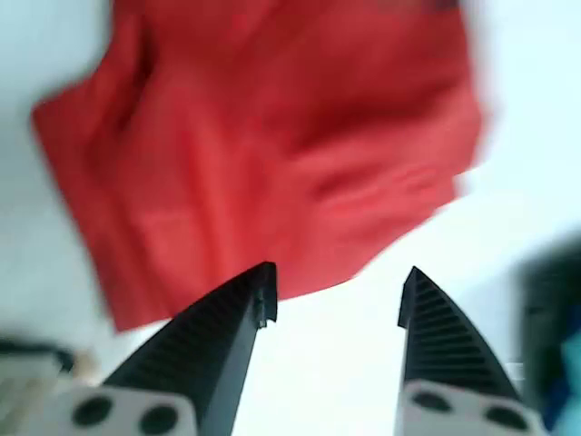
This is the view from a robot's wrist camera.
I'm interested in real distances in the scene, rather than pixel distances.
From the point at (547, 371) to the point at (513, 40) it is 20 cm.
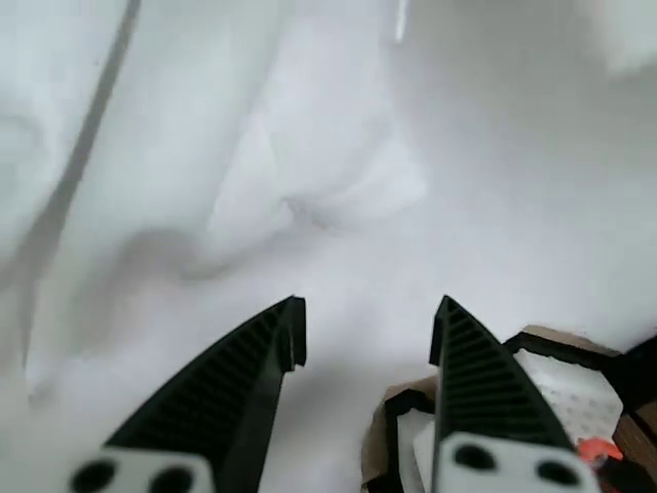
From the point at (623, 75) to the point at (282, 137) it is 11 cm.
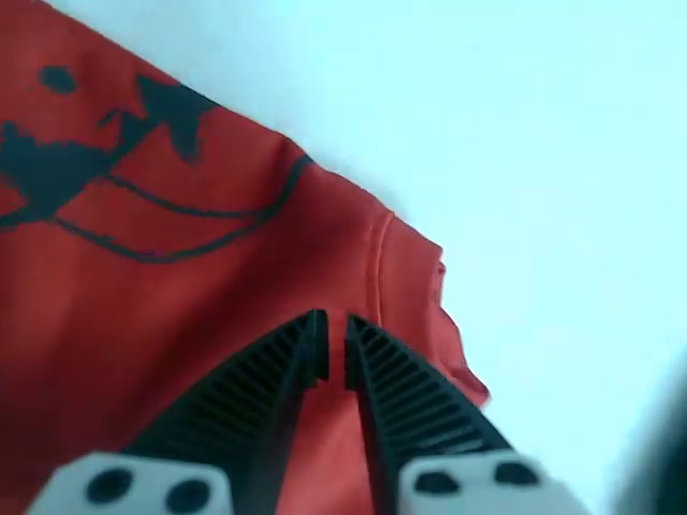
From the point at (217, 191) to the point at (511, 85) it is 12 cm.
